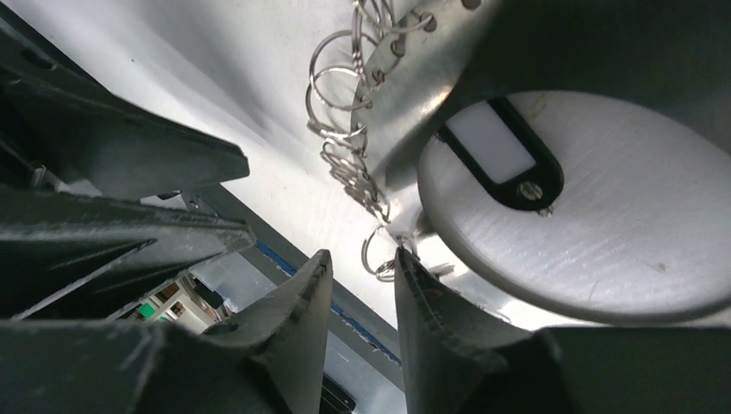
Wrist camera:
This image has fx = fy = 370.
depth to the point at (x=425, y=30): 9 cm
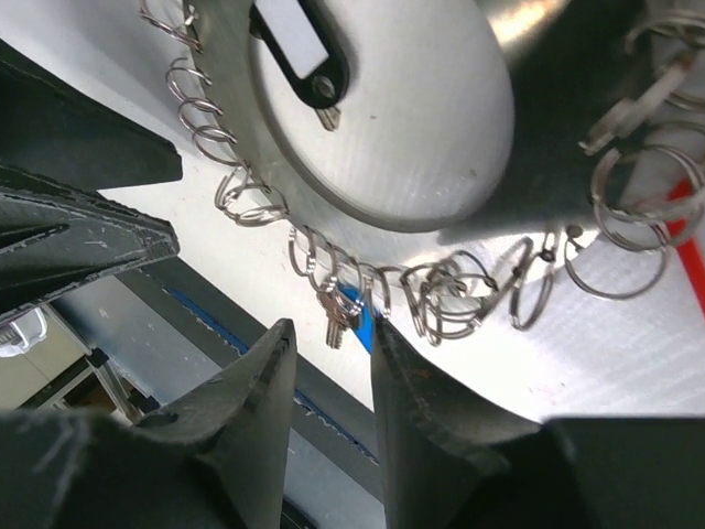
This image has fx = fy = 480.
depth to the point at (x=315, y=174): 17 cm
